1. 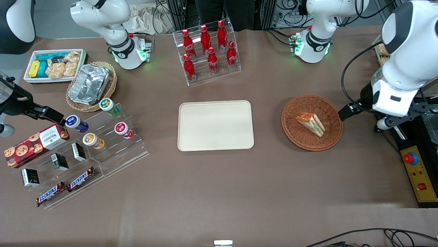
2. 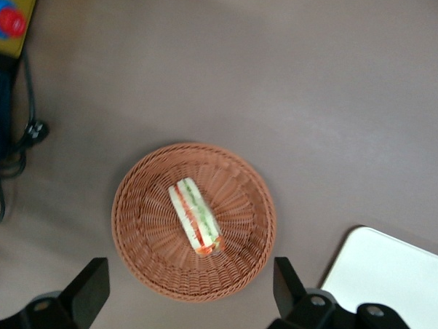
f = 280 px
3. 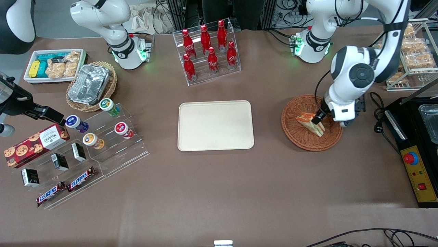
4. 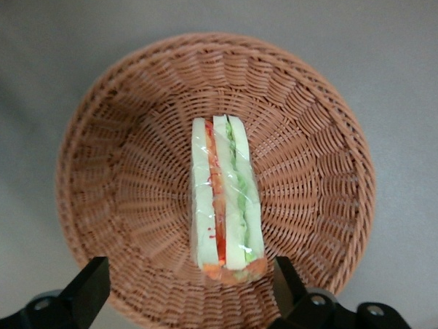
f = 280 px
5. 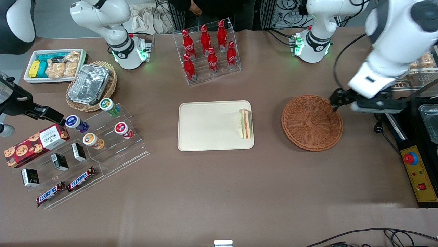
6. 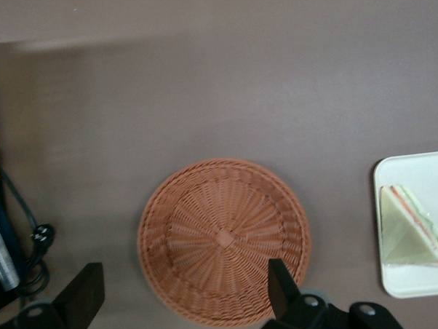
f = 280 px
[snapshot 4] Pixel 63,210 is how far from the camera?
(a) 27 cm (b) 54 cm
a

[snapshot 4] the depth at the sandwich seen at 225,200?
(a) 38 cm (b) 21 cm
b

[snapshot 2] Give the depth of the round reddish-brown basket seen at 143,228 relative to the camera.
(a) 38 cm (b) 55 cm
b

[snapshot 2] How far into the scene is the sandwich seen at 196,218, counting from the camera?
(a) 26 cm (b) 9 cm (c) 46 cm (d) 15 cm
c

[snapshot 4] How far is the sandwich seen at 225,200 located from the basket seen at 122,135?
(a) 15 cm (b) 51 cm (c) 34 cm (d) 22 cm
a

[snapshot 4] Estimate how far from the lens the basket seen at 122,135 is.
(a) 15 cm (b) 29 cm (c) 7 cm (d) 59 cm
b

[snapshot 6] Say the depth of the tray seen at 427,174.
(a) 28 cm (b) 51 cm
b

